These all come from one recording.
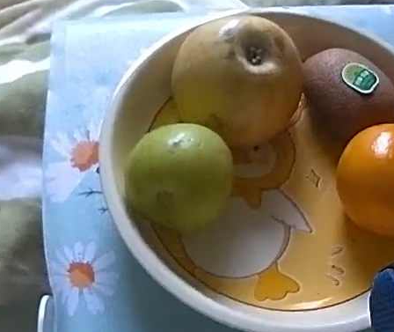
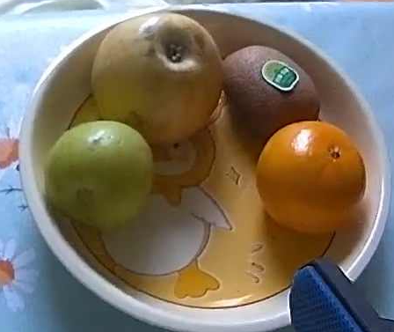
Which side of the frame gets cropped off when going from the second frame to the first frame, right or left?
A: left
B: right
B
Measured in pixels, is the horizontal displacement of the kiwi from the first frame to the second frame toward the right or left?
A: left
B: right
A
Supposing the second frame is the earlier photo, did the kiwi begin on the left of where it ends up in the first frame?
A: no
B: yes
B
